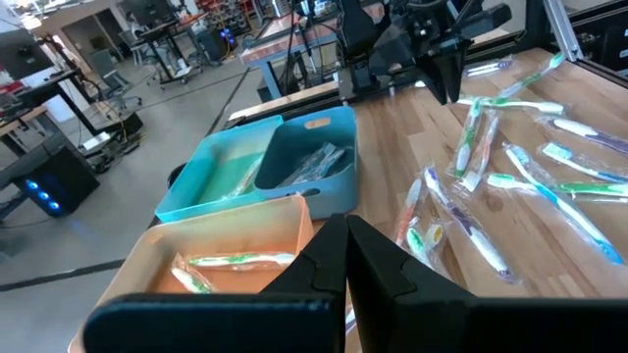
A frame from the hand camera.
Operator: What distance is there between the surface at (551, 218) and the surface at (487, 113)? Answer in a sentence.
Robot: The distance of the surface at (551, 218) from the surface at (487, 113) is about 9.7 in.
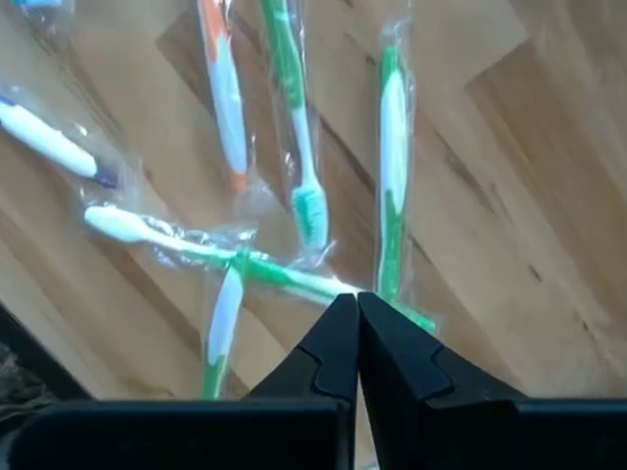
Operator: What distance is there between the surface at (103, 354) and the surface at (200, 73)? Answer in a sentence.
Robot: The distance of the surface at (103, 354) from the surface at (200, 73) is about 6.9 in.
